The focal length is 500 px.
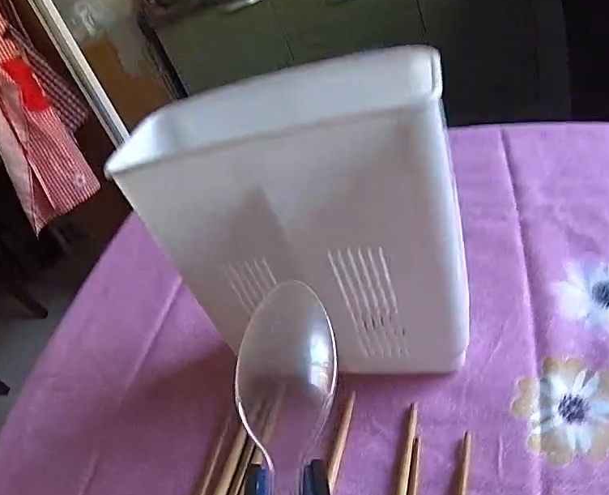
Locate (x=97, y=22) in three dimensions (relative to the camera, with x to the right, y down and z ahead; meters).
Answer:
(-0.577, -0.693, 1.275)

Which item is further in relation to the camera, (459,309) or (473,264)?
(473,264)

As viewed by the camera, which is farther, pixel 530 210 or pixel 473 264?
pixel 530 210

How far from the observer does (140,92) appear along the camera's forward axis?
1.44m

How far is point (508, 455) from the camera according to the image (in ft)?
0.69

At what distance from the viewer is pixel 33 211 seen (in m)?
1.18

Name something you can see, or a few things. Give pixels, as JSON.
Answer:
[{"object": "clear plastic spoon", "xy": [287, 352]}]

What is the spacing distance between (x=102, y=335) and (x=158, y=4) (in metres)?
1.62

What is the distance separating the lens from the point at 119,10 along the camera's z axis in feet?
4.71

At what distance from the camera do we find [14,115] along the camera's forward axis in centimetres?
107.1

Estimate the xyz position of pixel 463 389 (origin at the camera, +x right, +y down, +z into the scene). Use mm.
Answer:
(85, 72, 247)

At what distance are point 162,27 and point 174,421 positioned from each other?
1.63 meters

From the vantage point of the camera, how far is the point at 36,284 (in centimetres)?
204.1

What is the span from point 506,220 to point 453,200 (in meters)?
0.17

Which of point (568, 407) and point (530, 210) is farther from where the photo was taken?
point (530, 210)

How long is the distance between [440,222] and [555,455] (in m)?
0.12

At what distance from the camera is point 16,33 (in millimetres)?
1028

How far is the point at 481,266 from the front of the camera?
0.31 meters
